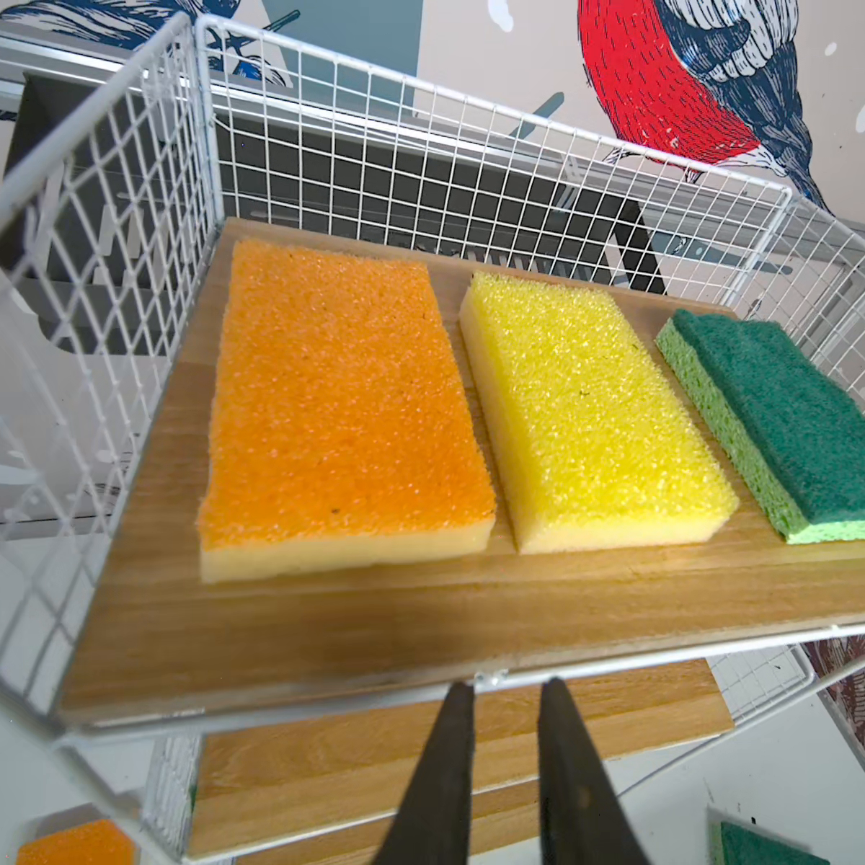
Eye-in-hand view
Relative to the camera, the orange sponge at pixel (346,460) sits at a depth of 12.4 cm.
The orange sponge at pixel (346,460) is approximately 6.7 cm in width.
